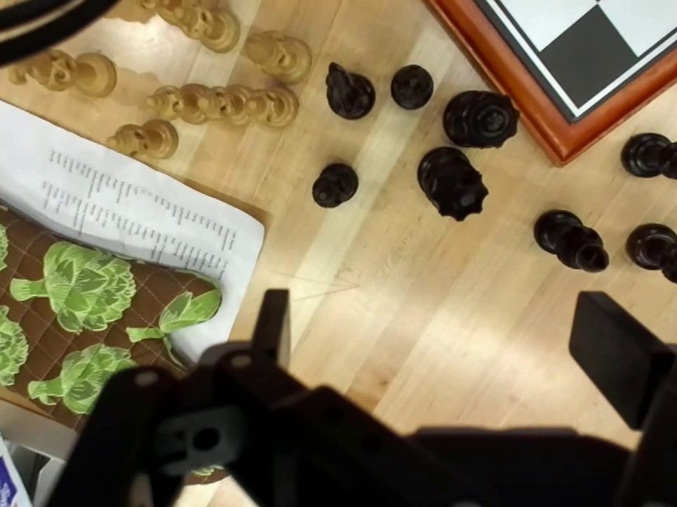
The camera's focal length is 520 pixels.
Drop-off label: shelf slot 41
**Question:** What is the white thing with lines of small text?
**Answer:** A printed sheet of paper

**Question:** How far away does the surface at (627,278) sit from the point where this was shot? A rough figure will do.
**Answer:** Roughly 0.36 m.

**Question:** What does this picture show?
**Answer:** A robot gripper is above a wooden surface with light and dark chess pieces, the corner of a board, a printed sheet and a quilted cloth item.

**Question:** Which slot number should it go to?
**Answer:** Slot 41

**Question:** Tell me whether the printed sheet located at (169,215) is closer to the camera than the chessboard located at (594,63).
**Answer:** Nope.

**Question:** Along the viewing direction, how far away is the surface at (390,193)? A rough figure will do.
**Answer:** Roughly 0.36 m.

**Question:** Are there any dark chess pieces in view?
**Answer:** Yes, several dark chess pieces are on the wooden surface.

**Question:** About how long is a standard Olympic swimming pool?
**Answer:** 50 metres

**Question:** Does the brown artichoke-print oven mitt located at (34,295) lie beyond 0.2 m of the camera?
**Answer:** Yep.

